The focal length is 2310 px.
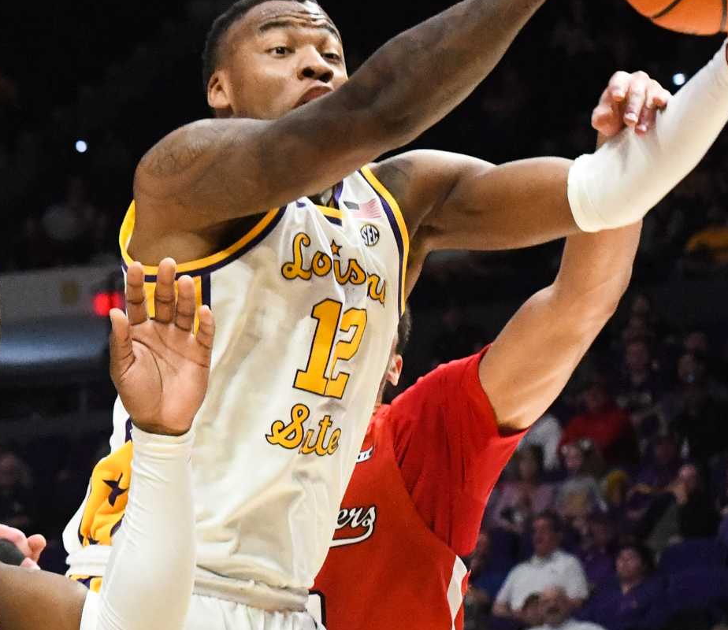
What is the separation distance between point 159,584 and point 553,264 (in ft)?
46.0

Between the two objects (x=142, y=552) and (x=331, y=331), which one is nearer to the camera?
(x=142, y=552)

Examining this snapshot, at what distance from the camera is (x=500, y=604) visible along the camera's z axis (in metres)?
14.1

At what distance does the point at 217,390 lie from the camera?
4.43 m

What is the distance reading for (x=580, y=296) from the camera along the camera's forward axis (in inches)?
200

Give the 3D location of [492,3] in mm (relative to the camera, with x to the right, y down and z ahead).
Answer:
(229, -556, 4178)

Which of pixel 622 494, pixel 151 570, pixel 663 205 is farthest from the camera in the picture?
pixel 663 205

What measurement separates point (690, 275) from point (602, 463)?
85.1 inches

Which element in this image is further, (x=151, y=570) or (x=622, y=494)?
(x=622, y=494)

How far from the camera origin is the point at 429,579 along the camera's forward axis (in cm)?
514

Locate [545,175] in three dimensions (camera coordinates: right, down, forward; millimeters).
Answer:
(360, -277, 4640)

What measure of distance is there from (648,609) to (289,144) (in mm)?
9705

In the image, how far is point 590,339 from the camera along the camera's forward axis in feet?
17.1

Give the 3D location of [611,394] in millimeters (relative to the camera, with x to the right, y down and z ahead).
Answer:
(1691, 544, 15918)

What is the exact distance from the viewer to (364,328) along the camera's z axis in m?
4.55

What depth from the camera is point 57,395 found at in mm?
19291

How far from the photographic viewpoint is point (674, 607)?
44.5ft

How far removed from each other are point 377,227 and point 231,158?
0.46 m

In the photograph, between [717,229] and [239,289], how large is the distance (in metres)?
13.0

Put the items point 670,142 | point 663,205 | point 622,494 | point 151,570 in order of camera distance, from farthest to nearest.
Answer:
point 663,205 > point 622,494 > point 670,142 > point 151,570

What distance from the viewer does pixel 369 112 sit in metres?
4.17

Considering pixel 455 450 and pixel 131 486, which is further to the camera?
pixel 455 450

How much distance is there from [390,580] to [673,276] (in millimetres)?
12050
